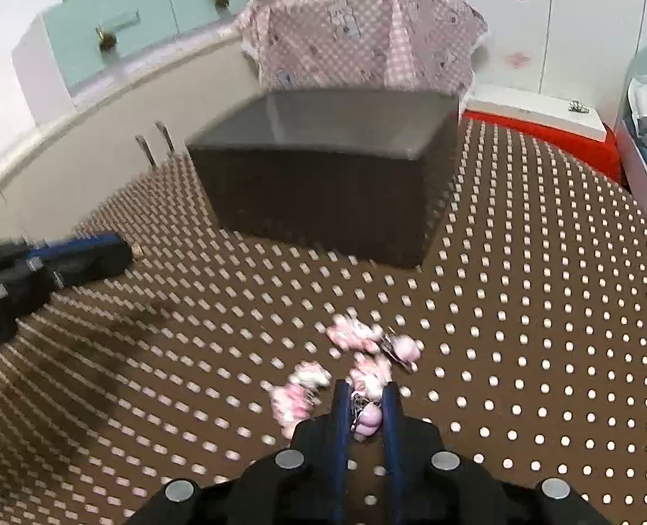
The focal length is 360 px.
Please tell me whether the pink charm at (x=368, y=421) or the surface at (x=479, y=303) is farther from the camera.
The surface at (x=479, y=303) is farther.
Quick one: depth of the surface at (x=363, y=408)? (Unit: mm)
Depth: 127 mm.
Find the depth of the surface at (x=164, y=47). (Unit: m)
That's 0.807 m.
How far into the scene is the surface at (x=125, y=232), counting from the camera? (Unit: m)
I'd estimate 0.269 m.
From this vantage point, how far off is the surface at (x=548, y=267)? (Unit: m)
Close to 0.168 m.
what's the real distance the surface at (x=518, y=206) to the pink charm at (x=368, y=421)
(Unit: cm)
Around 17.0 cm, point to point.
